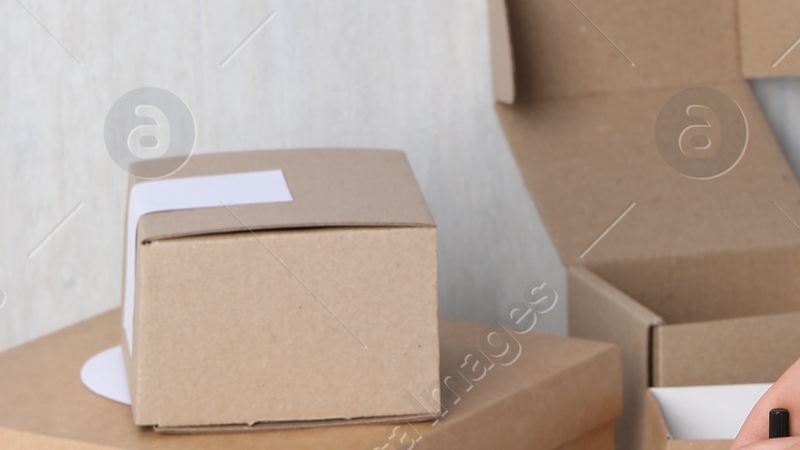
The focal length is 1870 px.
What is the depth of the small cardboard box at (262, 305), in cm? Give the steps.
Edges: (122, 293), (437, 293)
Physical size ~ 15.9 cm
Size in pixels = 437 - 122 = 315 px
Distance from the camera = focal length * physical size / size in pixels = 1870 * 15.9 / 315 = 94.4 cm
